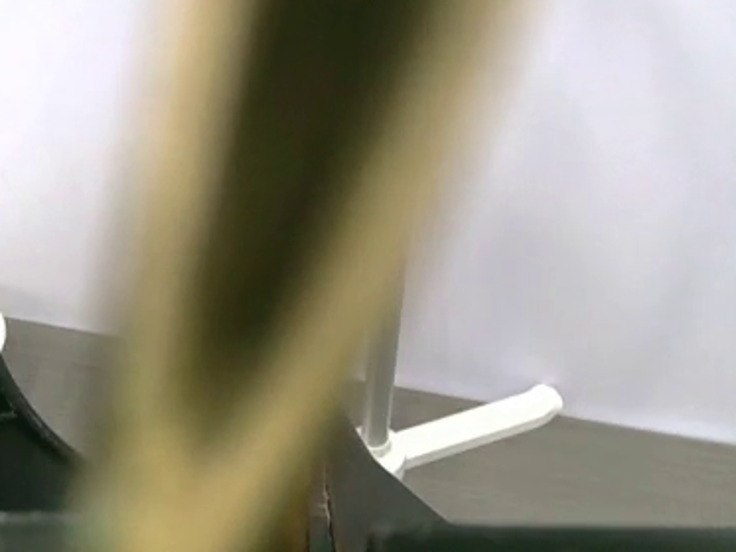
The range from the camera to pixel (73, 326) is 81.7 cm.
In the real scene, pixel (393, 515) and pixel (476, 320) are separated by 63.0 cm, point to point.
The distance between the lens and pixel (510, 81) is 56.4 cm.
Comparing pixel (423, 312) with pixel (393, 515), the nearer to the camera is pixel (393, 515).
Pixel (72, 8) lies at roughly 58.3 cm from the camera.
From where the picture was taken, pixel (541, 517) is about 66.2 cm away.
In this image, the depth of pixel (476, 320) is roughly 70.9 cm.
